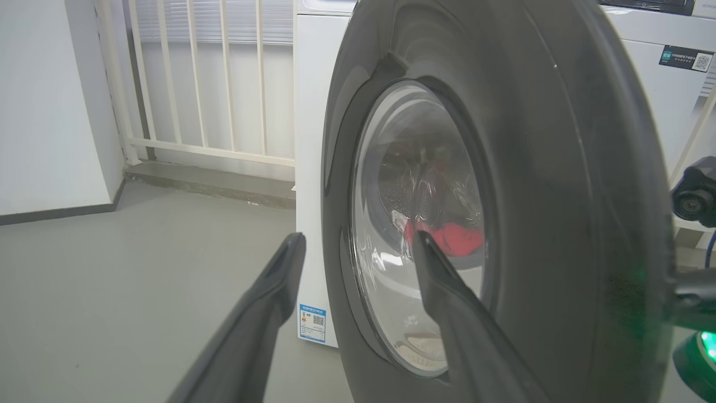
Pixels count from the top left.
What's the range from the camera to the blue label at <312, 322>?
approx. 23.9 inches

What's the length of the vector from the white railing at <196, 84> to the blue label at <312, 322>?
approx. 39.9 inches

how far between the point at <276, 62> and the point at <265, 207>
approx. 24.3 inches

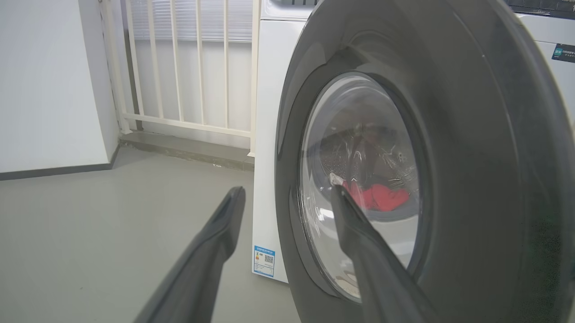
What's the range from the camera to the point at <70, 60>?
approx. 37.7 inches

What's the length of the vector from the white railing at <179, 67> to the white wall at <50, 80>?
approx. 23.6 inches

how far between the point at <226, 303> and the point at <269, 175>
approx. 14.4 inches

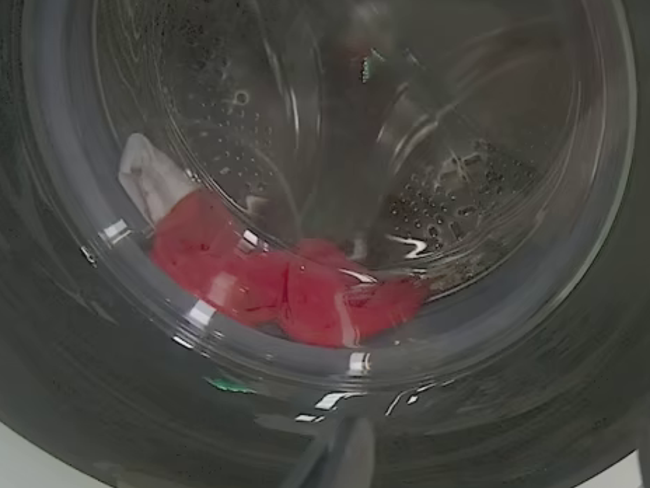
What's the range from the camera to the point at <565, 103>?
approx. 13.7 inches

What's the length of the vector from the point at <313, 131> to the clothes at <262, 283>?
approx. 3.8 inches

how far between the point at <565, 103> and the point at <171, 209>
approx. 9.3 inches

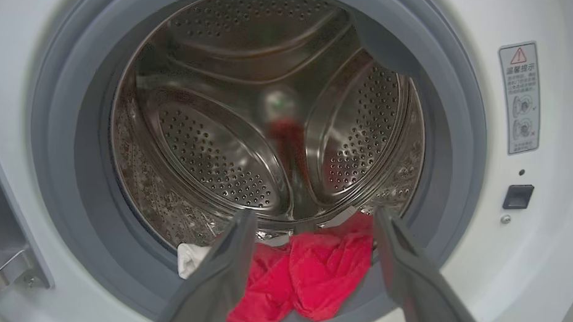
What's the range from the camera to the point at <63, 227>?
approx. 8.5 inches

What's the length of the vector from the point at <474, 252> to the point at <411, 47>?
approx. 7.1 inches

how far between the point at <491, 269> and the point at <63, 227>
approx. 13.3 inches

